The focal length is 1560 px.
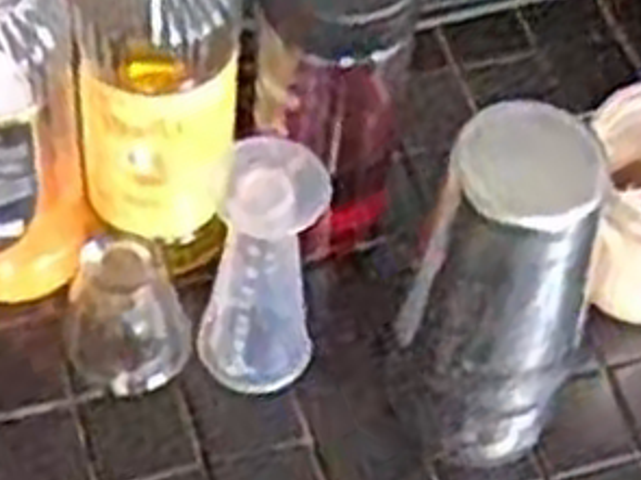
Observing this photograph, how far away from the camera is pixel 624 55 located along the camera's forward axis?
0.917 meters

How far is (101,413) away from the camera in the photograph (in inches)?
29.31

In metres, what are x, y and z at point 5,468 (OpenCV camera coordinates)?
(-0.147, 0.107, 0.726)

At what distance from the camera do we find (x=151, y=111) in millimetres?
701

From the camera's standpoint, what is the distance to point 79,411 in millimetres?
743

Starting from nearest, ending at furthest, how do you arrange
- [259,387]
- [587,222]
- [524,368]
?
[587,222]
[524,368]
[259,387]

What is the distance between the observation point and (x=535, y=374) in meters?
0.691

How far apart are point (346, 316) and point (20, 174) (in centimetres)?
19.6

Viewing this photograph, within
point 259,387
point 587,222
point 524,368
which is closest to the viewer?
point 587,222

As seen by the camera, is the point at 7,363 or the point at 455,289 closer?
the point at 455,289

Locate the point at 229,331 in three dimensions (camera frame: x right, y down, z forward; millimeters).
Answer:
(-42, 42, 721)

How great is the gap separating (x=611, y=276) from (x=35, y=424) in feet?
0.946

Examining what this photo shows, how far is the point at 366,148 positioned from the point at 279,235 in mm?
106

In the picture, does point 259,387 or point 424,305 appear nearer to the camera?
point 424,305

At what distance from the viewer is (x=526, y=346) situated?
2.207 ft

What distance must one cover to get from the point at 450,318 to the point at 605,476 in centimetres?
15.2

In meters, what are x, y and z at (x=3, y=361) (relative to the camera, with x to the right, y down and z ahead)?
(-0.154, 0.059, 0.754)

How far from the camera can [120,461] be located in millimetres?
730

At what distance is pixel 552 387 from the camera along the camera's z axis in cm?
70.8

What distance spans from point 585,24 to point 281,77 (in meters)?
0.283

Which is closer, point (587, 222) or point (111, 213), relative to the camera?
point (587, 222)

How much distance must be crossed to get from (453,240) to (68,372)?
0.717 ft

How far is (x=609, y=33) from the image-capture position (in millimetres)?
923
